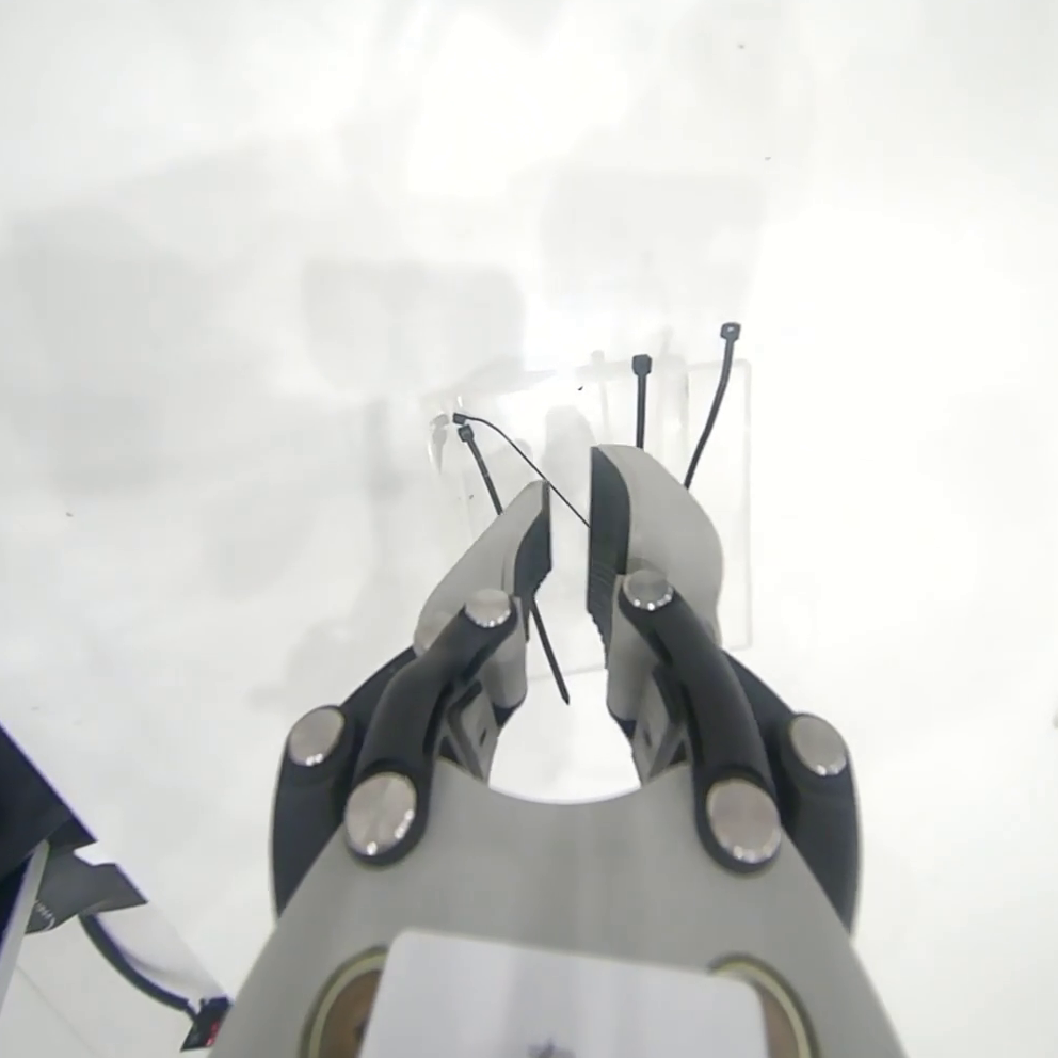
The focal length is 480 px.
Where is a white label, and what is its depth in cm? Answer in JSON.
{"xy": [461, 1006], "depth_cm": 4.5}
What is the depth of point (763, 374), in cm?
17.7
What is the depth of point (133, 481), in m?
0.159
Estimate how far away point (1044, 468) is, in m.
0.197
